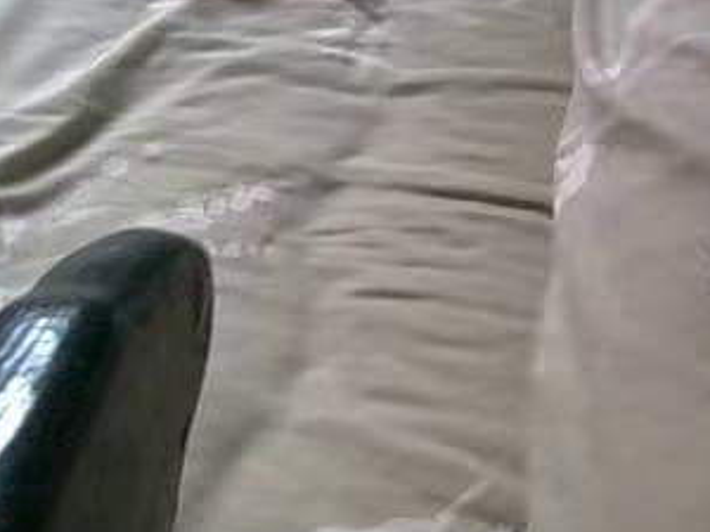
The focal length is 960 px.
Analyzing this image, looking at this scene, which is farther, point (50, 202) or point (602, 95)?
point (50, 202)

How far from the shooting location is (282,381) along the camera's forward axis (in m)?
0.412

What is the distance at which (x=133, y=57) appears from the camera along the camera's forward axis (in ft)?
1.849

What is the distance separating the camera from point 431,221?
1.491 feet

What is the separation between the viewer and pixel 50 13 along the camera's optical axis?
599 mm

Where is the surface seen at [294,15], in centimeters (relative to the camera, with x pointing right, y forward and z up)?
(-3.5, 56.8, 14.8)

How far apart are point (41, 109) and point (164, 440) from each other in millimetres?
491

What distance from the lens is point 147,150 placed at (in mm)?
517

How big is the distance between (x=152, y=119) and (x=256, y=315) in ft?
0.501

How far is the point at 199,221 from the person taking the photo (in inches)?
18.89

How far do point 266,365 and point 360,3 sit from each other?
250 millimetres

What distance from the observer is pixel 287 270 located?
0.453 meters

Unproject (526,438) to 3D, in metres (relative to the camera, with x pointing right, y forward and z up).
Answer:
(0.066, 0.361, -0.066)

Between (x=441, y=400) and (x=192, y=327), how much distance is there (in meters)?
0.291

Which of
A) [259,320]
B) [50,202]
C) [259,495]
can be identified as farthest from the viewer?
[50,202]

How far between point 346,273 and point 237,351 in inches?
2.41

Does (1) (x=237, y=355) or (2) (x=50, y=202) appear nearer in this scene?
(1) (x=237, y=355)

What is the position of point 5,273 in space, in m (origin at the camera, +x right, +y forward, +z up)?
(-0.166, 0.479, -0.003)

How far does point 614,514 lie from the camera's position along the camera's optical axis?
226 millimetres

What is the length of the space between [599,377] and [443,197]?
0.731 ft

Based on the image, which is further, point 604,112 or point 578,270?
point 604,112

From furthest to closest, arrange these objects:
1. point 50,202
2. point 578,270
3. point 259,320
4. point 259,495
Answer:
1. point 50,202
2. point 259,320
3. point 259,495
4. point 578,270

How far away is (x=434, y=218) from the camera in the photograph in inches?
17.92
